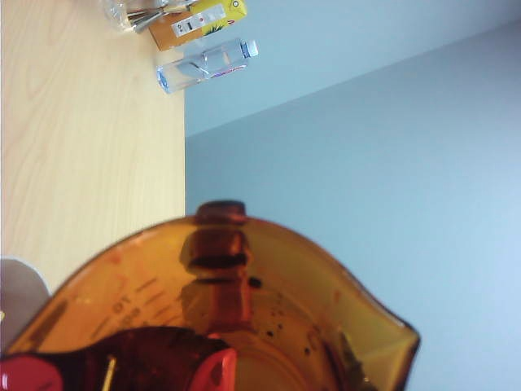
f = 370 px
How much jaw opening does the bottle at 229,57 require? About 5.7 cm.
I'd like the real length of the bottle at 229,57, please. About 23.4 cm.
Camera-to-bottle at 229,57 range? About 80.8 cm.
